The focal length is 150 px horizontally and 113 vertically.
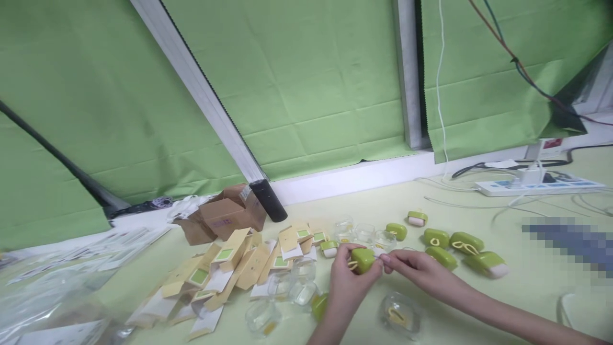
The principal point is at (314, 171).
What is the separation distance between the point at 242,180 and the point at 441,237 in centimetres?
83.2

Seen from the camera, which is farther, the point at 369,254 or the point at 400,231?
the point at 400,231

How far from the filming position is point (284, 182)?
0.707 m

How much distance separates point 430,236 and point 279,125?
0.666 m

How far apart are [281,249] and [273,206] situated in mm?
199

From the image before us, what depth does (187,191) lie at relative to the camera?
31.30 inches

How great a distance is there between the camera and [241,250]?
1.385 ft

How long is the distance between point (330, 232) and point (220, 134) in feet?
2.093

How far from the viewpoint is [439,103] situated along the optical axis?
0.548 meters

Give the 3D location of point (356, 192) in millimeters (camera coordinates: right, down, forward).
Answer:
(184, 125, 675)

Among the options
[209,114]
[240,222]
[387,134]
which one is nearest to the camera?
[240,222]

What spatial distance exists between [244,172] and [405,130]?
0.762 meters

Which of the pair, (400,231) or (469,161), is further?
(469,161)

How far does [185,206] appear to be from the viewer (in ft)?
1.972

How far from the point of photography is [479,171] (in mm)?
627

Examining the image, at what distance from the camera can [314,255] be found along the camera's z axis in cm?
40.2

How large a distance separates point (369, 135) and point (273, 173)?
19.72 inches

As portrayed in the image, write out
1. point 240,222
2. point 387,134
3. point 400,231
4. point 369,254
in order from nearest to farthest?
point 369,254 → point 400,231 → point 240,222 → point 387,134

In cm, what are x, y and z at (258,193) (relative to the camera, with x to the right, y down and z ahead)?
(-19.9, 10.4, 53.6)

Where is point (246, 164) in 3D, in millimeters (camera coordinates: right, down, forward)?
(-306, -35, 686)

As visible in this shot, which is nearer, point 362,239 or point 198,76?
point 362,239

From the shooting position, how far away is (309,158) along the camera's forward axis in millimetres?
715

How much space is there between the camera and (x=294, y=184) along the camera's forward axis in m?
0.702
